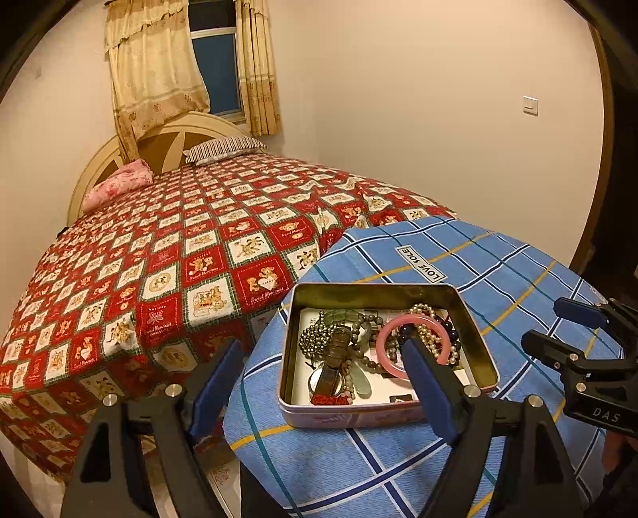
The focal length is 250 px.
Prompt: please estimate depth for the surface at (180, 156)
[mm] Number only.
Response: 1632

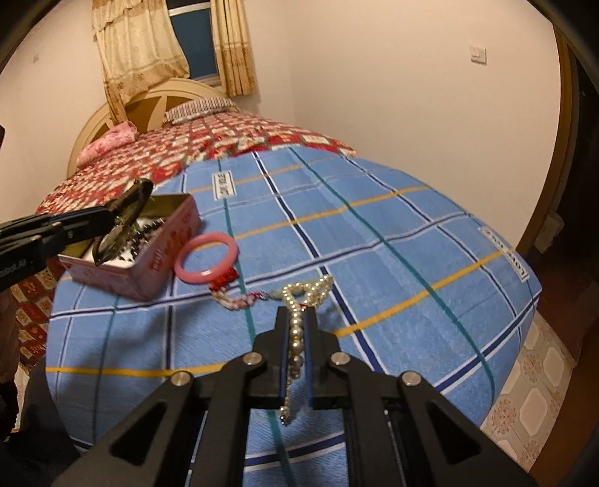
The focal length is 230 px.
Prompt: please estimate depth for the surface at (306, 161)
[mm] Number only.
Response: 419

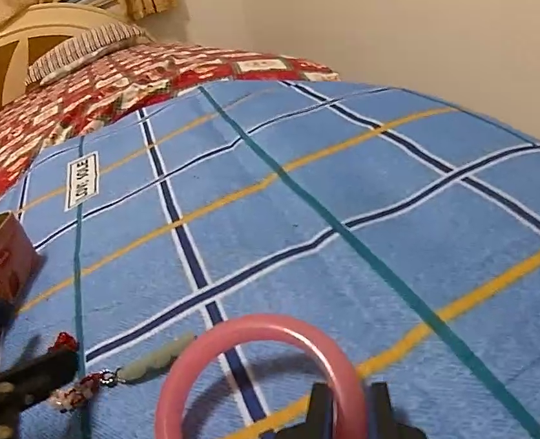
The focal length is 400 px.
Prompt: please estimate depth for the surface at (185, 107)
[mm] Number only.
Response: 426

